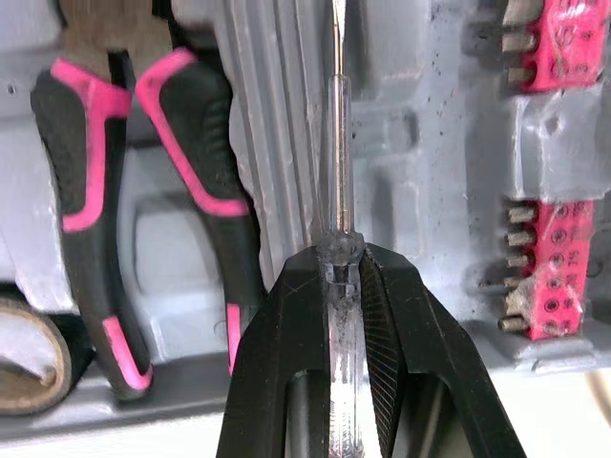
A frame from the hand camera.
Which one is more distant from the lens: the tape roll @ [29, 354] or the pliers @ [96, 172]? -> It's the tape roll.
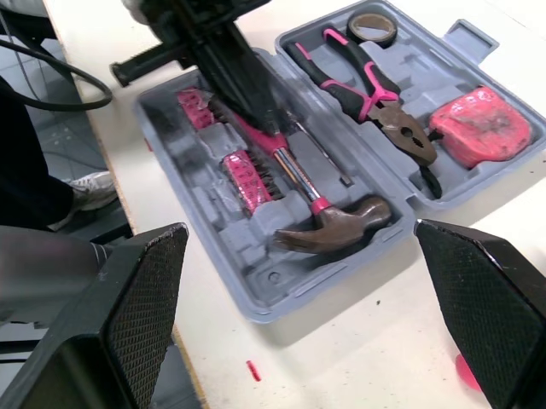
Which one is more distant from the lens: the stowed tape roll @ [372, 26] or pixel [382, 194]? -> It's the stowed tape roll @ [372, 26].
